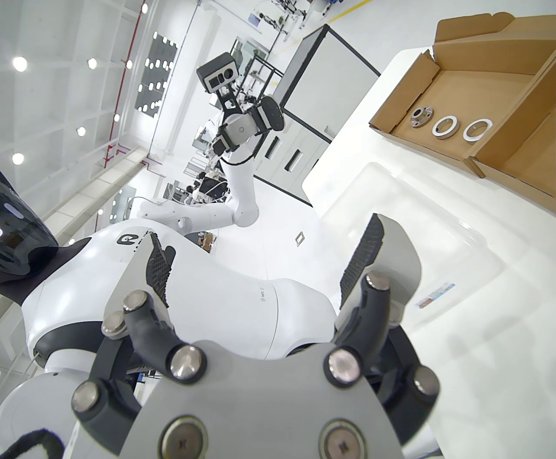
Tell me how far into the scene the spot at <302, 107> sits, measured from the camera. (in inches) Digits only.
36.1
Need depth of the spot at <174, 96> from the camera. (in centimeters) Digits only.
465.2
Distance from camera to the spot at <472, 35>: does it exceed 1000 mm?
No.
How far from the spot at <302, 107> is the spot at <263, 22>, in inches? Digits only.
186.0
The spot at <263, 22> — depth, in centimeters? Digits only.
399.2
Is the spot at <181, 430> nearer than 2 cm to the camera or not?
No.
